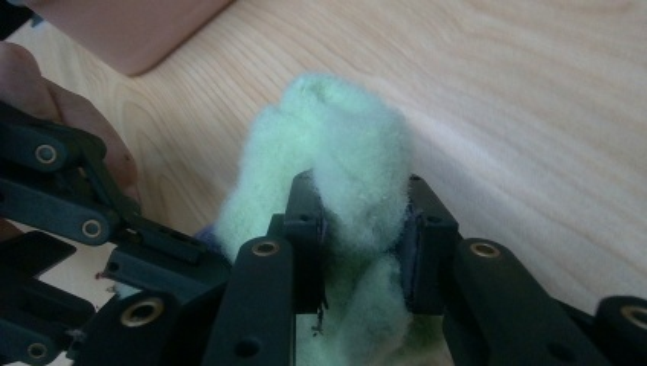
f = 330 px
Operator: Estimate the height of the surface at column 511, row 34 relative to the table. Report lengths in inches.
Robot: 0.0 inches
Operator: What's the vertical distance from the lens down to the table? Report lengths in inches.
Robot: 5.3 inches
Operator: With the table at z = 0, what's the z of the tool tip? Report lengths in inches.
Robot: 1.4 inches
